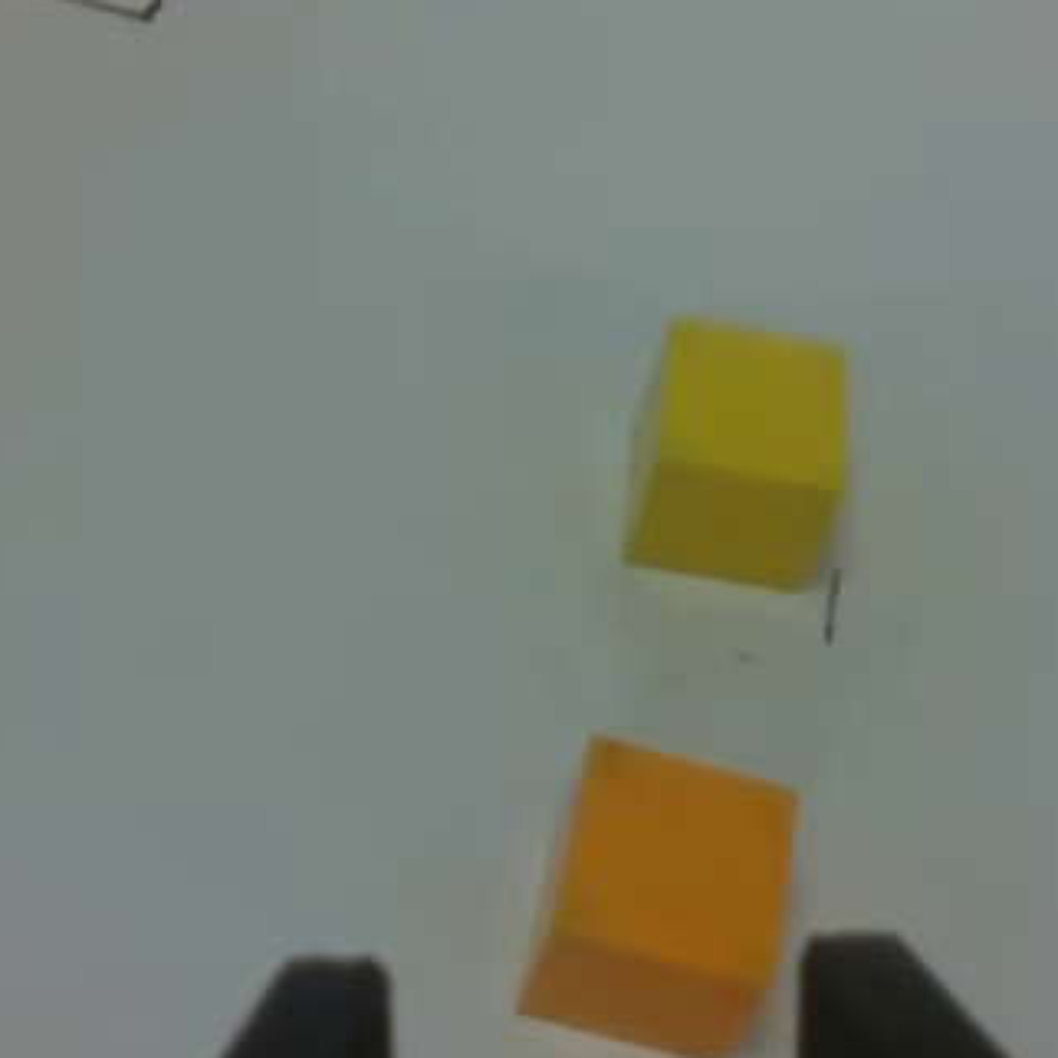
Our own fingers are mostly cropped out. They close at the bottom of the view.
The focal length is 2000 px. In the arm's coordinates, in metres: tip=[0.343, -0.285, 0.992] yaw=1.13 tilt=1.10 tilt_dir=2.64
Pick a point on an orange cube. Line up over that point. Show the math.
Orange cube: pixel (668, 888)
Spot straight below the gripper: below the image
Error right in the image ≈ 0.059 m
Error up in the image ≈ 0.126 m
Image right, in the arm's axes = (cos(yaw), sin(yaw)) = (cos(1.13), sin(1.13)) = (0.427, 0.904)
Image up, in the arm's axes = (-sin(yaw), cos(yaw)) = (-0.904, 0.427)
Move = error right * image right + error up * image up = 0.059 * (0.427, 0.904) + 0.126 * (-0.904, 0.427) = (-0.089, 0.107) m
New position = tip + move = (0.343, -0.285) + (-0.089, 0.107) = (0.254, -0.178) m
Distance to move = sqrt((-0.089)^2 + 0.107^2) = 0.139 m
Lined up before the move (within 0.02 m)? 0.139 >= 0.02, so no
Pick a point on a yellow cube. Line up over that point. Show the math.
Yellow cube: pixel (740, 445)
Spot straight below the gripper: below the image
Error right in the image ≈ 0.080 m
Error up in the image ≈ 0.229 m
Image right, in the arm's axes = (cos(yaw), sin(yaw)) = (cos(1.13), sin(1.13)) = (0.427, 0.904)
Image up, in the arm's axes = (-sin(yaw), cos(yaw)) = (-0.904, 0.427)
Move = error right * image right + error up * image up = 0.080 * (0.427, 0.904) + 0.229 * (-0.904, 0.427) = (-0.173, 0.170) m
New position = tip + move = (0.343, -0.285) + (-0.173, 0.170) = (0.170, -0.115) m
Distance to move = sqrt((-0.173)^2 + 0.170^2) = 0.243 m
Lined up before the move (within 0.02 m)? 0.243 >= 0.02, so no
